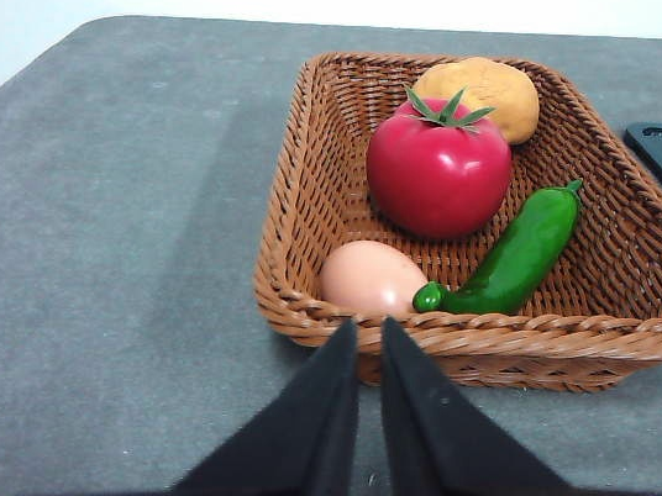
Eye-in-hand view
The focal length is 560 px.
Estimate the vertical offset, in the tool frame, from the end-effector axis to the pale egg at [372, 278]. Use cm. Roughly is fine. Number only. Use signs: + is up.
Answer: -4
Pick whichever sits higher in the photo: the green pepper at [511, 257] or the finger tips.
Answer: the green pepper at [511, 257]
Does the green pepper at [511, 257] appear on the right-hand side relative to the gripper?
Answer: yes
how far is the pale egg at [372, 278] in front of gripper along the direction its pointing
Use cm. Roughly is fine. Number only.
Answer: 11
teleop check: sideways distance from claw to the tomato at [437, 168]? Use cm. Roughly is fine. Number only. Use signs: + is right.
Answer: +3
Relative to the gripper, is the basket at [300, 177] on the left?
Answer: yes
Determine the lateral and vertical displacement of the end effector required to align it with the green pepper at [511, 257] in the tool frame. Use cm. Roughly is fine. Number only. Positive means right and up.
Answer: (+7, -5)
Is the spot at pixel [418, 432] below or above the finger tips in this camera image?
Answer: below
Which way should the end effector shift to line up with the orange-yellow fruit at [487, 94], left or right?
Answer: right
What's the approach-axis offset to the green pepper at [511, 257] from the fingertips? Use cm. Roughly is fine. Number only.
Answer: 15
